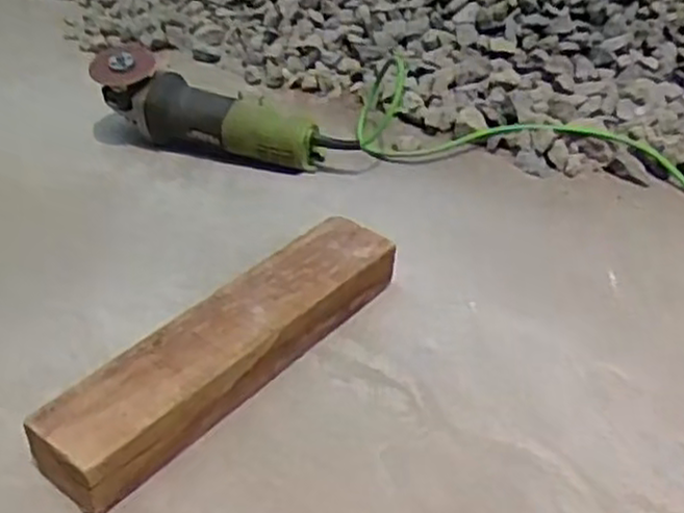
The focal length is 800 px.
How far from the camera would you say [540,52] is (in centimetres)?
117.1

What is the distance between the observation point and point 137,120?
3.220 ft

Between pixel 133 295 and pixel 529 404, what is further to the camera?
pixel 133 295

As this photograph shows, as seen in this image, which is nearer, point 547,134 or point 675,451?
point 675,451

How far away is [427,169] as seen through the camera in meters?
0.99

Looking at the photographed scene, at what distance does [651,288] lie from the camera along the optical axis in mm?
805

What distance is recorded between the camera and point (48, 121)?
3.441 feet

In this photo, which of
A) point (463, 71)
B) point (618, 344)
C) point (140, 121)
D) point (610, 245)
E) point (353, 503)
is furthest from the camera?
point (463, 71)

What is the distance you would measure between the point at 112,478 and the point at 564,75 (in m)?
0.86

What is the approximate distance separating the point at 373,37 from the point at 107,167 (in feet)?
1.50

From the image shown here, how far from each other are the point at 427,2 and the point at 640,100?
358 millimetres

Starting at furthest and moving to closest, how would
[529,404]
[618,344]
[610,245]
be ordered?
[610,245] → [618,344] → [529,404]

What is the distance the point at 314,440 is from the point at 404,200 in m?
0.38

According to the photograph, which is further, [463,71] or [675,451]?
[463,71]

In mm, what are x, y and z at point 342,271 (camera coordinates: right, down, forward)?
(0, 13, 716)

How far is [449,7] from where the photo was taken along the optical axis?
4.005 ft

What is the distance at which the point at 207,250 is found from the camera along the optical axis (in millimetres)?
817

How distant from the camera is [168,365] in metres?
0.60

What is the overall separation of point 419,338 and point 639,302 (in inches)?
9.39

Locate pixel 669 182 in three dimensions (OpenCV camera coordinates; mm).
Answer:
(407, -91, 981)

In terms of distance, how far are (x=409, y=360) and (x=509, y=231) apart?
0.25 meters

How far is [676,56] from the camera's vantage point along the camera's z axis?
1.17 meters

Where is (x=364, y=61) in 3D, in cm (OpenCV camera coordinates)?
(3.4, -28.4, 117.9)
